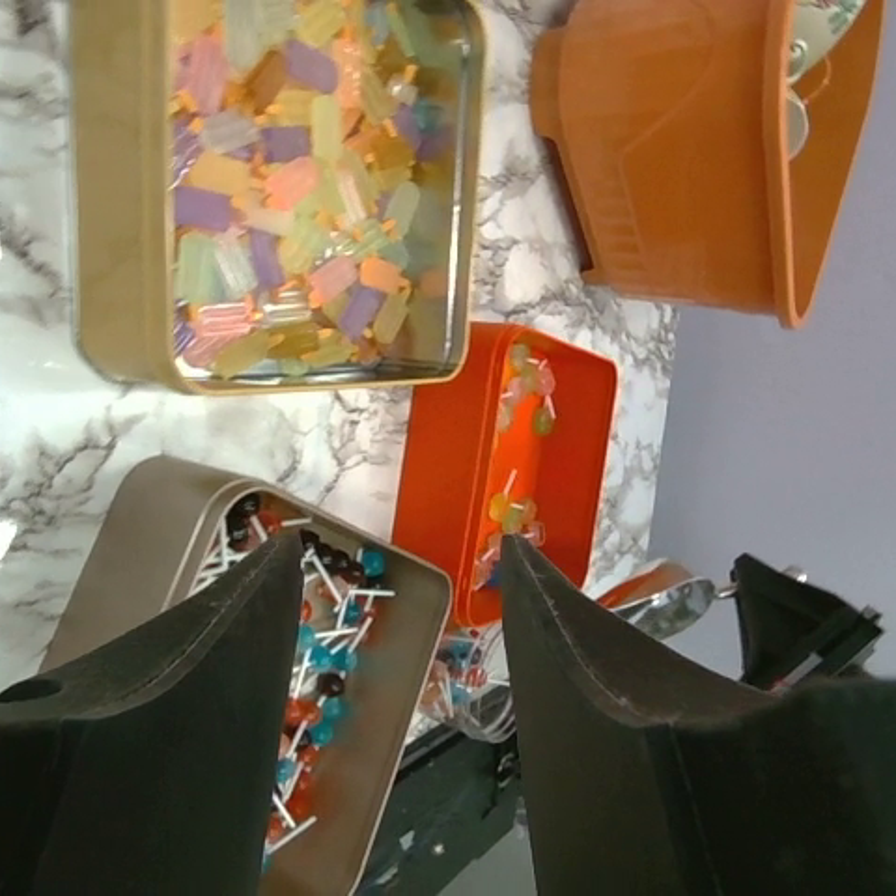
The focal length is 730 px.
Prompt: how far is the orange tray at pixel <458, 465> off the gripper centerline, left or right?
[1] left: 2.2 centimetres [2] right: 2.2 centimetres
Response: [2] right: 2.2 centimetres

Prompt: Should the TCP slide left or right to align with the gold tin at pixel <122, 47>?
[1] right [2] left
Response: [2] left

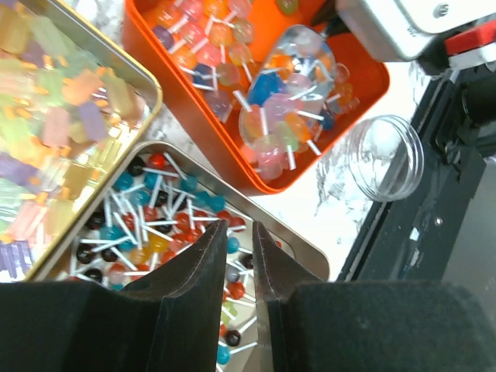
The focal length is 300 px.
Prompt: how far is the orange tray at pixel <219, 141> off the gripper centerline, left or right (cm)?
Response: Left: 1.6 centimetres.

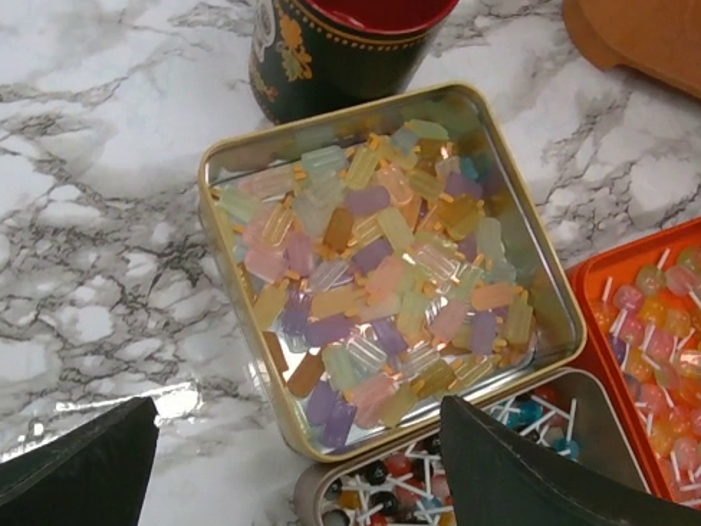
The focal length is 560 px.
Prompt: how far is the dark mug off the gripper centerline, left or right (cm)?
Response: Right: 1.5 centimetres.

